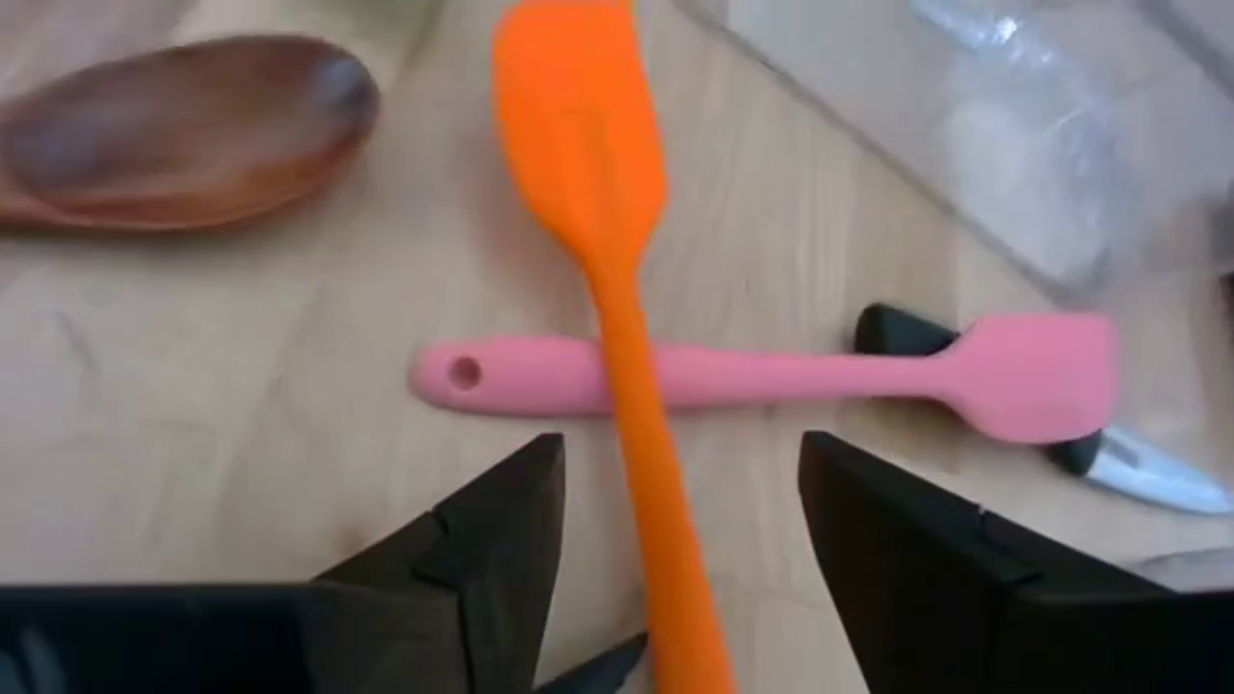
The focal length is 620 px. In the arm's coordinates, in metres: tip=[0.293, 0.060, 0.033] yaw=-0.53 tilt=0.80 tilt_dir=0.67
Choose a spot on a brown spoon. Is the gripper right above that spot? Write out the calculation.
Brown spoon: pixel (184, 132)
Where the gripper would land: (617, 484)
Gap right in the picture ~ -0.094 m
Gap up in the picture ~ 0.061 m
Picture right, in the arm's axes = (cos(yaw), sin(yaw)) = (cos(-0.53), sin(-0.53)) = (0.863, -0.506)
Picture up, in the arm's axes = (-sin(yaw), cos(yaw)) = (0.506, 0.863)
Move = gap right * picture right + gap up * picture up = -0.094 * (0.863, -0.506) + 0.061 * (0.506, 0.863) = (-0.050, 0.100) m
Target = tip + move = (0.293, 0.060) + (-0.050, 0.100) = (0.243, 0.160) m
Length of the move = sqrt((-0.050)**2 + 0.100**2) = 0.112 m
Lined up (within 0.02 m)? 0.112 >= 0.02, so no
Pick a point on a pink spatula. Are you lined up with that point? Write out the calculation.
Pink spatula: pixel (774, 371)
Where the gripper would land: (617, 484)
Gap right in the picture ~ 0.042 m
Gap up in the picture ~ 0.031 m
Picture right, in the arm's axes = (cos(yaw), sin(yaw)) = (cos(-0.53), sin(-0.53)) = (0.863, -0.506)
Picture up, in the arm's axes = (-sin(yaw), cos(yaw)) = (0.506, 0.863)
Move = gap right * picture right + gap up * picture up = 0.042 * (0.863, -0.506) + 0.031 * (0.506, 0.863) = (0.052, 0.006) m
Target = tip + move = (0.293, 0.060) + (0.052, 0.006) = (0.345, 0.066) m
Length of the move = sqrt(0.052**2 + 0.006**2) = 0.052 m
Lined up (within 0.02 m)? 0.052 >= 0.02, so no
